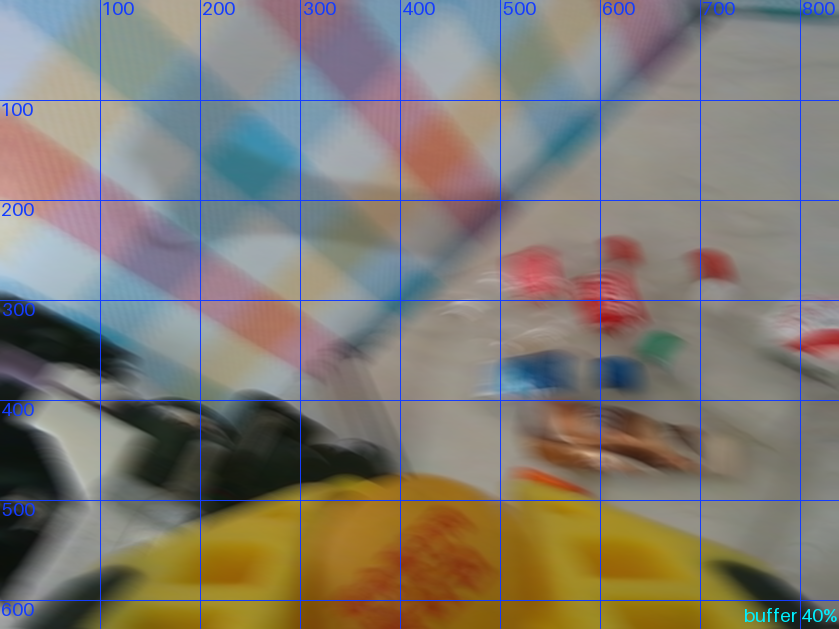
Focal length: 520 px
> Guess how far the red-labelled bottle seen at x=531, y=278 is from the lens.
58.6 centimetres.
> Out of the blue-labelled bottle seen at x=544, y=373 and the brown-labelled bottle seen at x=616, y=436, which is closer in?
The brown-labelled bottle.
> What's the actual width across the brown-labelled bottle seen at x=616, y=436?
4.9 centimetres.
